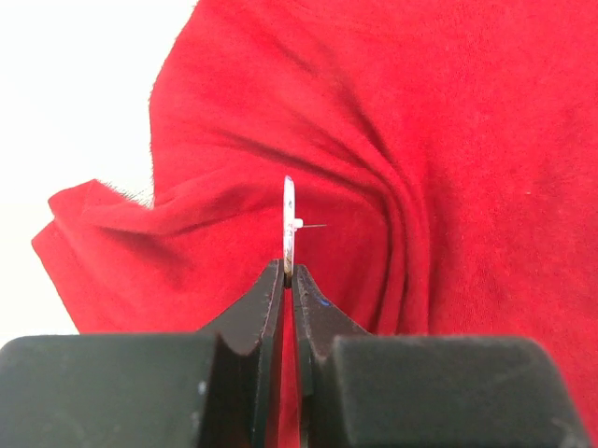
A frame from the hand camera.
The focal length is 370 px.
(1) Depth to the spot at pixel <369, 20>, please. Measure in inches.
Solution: 6.5 in
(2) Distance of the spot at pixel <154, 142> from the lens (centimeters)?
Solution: 20.9 cm
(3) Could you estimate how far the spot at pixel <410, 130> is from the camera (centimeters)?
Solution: 16.2 cm
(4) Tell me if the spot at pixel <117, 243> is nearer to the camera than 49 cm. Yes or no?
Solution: yes
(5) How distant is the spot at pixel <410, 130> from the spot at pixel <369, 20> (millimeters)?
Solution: 54 mm
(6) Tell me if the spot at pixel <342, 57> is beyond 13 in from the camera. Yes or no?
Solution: no
